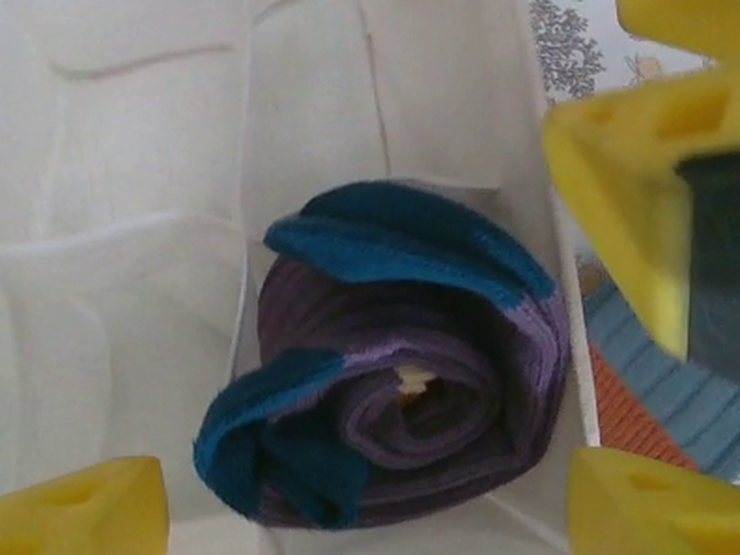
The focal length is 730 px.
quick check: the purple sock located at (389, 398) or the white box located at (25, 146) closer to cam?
The purple sock is in front.
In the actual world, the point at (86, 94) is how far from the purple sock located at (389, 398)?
I'd say 16.5cm.
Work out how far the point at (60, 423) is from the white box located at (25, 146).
I'd say 9.6cm.
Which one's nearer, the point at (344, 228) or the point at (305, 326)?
Closer: the point at (344, 228)
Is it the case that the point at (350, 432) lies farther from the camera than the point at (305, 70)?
no
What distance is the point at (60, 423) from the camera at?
I'd say 24.3cm.
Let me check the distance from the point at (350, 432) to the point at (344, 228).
~4.8cm
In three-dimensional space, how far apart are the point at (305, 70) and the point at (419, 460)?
16.1cm
